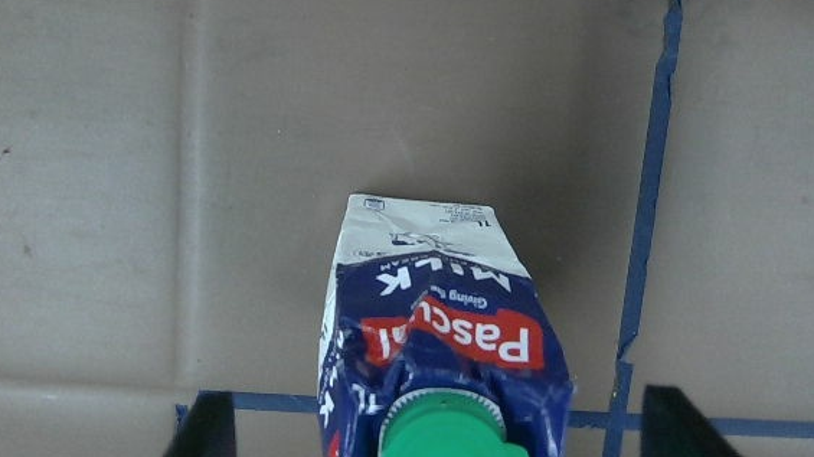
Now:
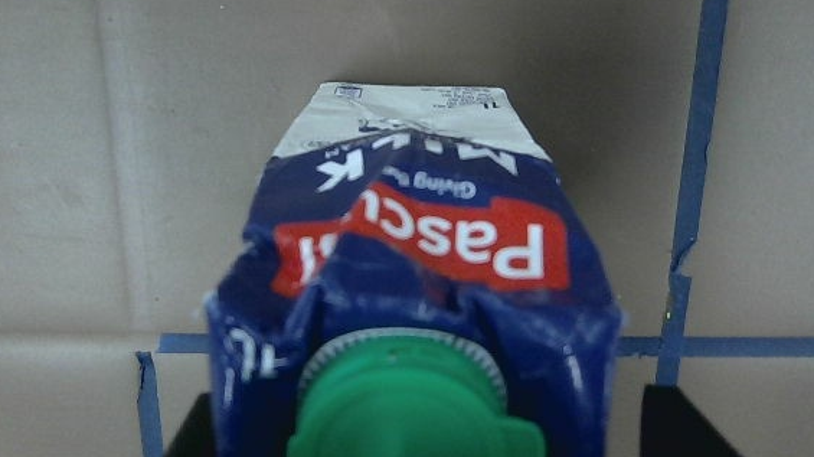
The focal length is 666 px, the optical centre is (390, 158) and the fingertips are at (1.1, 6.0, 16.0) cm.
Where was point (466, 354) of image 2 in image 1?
[484, 405]
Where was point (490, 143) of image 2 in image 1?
[489, 262]
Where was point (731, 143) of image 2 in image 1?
[664, 260]
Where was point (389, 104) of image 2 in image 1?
[406, 217]
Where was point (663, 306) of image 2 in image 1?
[611, 387]
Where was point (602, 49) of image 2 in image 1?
[569, 182]
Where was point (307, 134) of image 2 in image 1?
[356, 245]
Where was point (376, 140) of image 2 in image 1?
[417, 260]
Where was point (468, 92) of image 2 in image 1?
[466, 210]
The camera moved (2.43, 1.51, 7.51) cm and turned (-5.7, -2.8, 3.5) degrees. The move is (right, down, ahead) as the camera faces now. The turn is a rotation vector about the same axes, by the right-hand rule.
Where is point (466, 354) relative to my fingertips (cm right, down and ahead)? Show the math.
In image 1: (484, 405)
Lens distortion: small
Corrected for the turn = (484, 405) rotated by (5.7, 2.8, -3.5) degrees = (527, 327)
Shift in x = 527 − 466 = 61 px
Pixels from centre = 527 − 390 = 137 px
Depth = (focal length × move right − pixels from centre × move ahead) ÷ shift = (666 × 2.43 − 137 × 7.51) ÷ 61 = (1618.38 − 1028.87) ÷ 61 = 589.51 ÷ 61 = 9.7 cm
Right of the camera = (x − centre x) × depth ÷ focal length = (466 − 390) × 9.7 ÷ 666 = 1.1 cm
Down from the camera = (y − centre y) × depth ÷ focal length = (354 − 158) × 9.7 ÷ 666 = 2.9 cm
From the fingertips = (right, down, depth) − fingertips = (1.1, 2.9, 9.7) − (1.1, 6.0, 16.0) = (0.0, -3.1, -6.3) cm
Would the fingertips close on that exact spot? no
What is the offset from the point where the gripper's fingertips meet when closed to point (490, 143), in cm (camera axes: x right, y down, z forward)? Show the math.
In image 1: (489, 262)
Lens distortion: small
Corrected for the turn = (489, 262) rotated by (5.7, 2.8, -3.5) degrees = (526, 188)
Shift in y = 188 − 143 = 45 px
Pixels from centre = 188 − 158 = 30 px
Depth = (focal length × move down − pixels from centre × move ahead) ÷ shift = (666 × 1.51 − 30 × 7.51) ÷ 45 = (1005.66 − 225.3) ÷ 45 = 780.36 ÷ 45 = 17.3 cm
Right of the camera = (x − centre x) × depth ÷ focal length = (490 − 390) × 17.3 ÷ 666 = 2.6 cm
Down from the camera = (y − centre y) × depth ÷ focal length = (143 − 158) × 17.3 ÷ 666 = -0.4 cm
From the fingertips = (right, down, depth) − fingertips = (2.6, -0.4, 17.3) − (1.1, 6.0, 16.0) = (1.5, -6.4, 1.3) cm
Would the fingertips close on that exact spot? no
